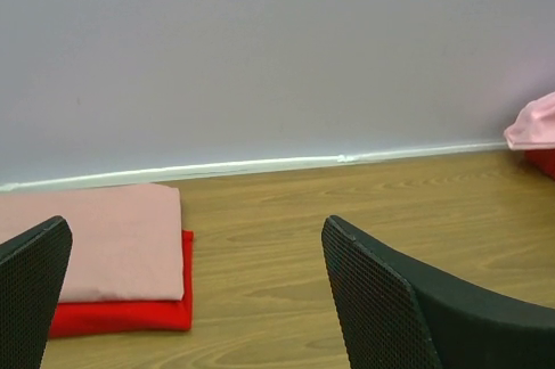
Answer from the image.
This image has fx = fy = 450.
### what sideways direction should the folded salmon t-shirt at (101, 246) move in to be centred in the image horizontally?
right

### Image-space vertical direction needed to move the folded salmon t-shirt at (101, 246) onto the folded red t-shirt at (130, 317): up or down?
down

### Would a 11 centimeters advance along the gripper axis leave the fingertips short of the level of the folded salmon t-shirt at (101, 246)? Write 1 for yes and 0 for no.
1

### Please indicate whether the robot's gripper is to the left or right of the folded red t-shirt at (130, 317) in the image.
right

